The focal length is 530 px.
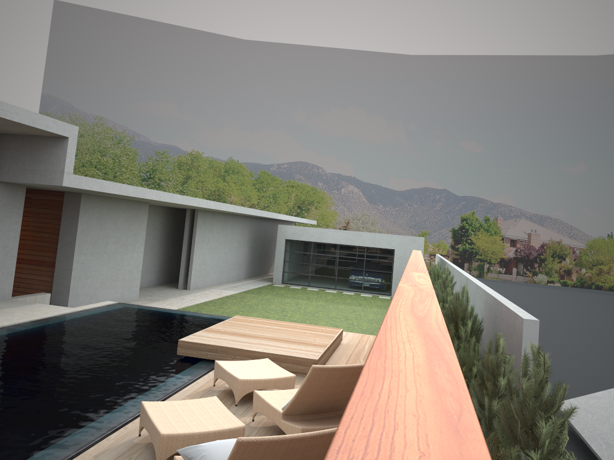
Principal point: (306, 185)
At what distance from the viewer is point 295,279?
2487cm

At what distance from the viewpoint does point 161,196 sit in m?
13.6

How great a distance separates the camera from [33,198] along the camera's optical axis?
13413mm

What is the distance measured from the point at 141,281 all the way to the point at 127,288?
12.4ft

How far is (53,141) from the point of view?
998 cm

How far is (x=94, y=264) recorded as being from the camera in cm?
1353

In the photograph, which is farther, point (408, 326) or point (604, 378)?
point (604, 378)

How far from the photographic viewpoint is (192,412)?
4.63m

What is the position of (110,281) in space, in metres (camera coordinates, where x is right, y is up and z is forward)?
(-5.31, -2.58, 14.27)

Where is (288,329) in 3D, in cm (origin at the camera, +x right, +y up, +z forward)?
(-32, -243, 894)

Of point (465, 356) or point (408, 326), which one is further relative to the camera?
point (465, 356)

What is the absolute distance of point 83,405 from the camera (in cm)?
530

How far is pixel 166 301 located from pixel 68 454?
40.4 ft

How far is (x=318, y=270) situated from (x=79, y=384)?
19103mm

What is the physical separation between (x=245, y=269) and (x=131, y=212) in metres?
11.2

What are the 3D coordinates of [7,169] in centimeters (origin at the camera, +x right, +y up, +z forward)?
(-573, 31, 1013)

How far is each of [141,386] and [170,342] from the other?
2.29 meters

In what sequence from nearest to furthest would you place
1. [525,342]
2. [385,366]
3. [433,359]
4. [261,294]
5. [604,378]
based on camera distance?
[385,366] < [433,359] < [525,342] < [604,378] < [261,294]

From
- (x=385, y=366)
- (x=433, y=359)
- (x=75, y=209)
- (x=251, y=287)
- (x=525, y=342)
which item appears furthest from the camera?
(x=251, y=287)

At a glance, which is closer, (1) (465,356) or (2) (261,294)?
(1) (465,356)

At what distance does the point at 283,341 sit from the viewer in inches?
315

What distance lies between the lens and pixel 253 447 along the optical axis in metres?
2.82

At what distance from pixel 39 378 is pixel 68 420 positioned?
141 centimetres
